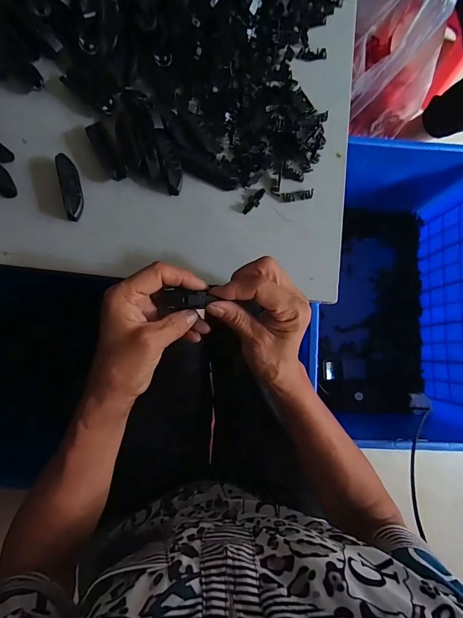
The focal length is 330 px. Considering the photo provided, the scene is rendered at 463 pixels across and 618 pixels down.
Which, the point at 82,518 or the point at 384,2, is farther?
the point at 384,2

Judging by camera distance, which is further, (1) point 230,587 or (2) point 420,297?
(2) point 420,297

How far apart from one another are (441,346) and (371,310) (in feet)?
0.627

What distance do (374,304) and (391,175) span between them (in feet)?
1.132

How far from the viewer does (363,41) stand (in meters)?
0.709

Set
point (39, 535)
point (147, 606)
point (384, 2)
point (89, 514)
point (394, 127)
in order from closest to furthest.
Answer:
point (147, 606)
point (39, 535)
point (89, 514)
point (384, 2)
point (394, 127)

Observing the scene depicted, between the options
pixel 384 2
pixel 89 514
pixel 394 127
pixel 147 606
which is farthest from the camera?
pixel 394 127

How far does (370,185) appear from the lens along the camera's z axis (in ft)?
2.542

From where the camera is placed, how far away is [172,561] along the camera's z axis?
0.246 m

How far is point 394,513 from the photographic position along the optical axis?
34.1cm

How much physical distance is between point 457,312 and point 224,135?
0.700 m

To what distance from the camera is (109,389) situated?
0.846ft

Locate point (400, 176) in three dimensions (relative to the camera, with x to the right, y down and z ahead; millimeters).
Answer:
(386, -303, 755)

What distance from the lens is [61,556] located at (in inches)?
12.24

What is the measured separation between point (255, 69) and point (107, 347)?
1.183 feet

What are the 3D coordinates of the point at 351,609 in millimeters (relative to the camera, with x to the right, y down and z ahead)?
(79, 197, 217)

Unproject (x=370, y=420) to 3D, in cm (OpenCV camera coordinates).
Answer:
(36.0, 28.9, 85.7)

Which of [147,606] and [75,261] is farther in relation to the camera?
[75,261]

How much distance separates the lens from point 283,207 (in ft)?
1.239

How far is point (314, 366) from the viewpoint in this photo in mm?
606

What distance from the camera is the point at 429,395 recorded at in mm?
857

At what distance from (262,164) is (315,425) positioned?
0.949 feet

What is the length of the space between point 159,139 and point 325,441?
36.0 centimetres
